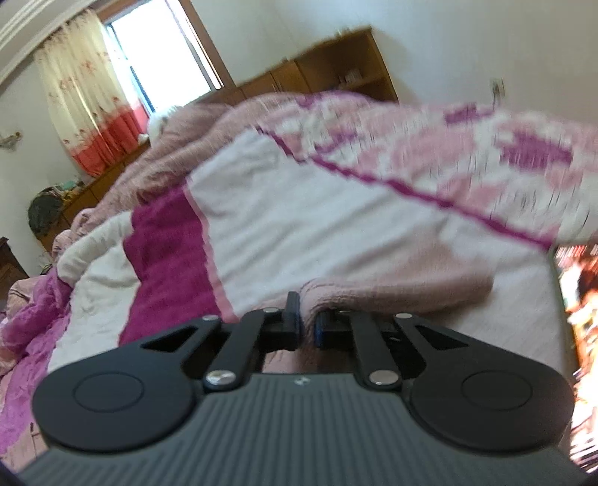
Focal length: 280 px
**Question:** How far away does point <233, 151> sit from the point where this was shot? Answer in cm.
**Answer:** 59.6

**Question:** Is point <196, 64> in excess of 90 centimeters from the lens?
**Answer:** Yes

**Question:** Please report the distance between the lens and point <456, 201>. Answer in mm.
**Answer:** 219

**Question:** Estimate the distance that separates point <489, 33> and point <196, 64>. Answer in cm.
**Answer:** 247.4

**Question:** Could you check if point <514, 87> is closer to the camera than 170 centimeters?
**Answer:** Yes

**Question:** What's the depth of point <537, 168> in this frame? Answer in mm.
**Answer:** 191

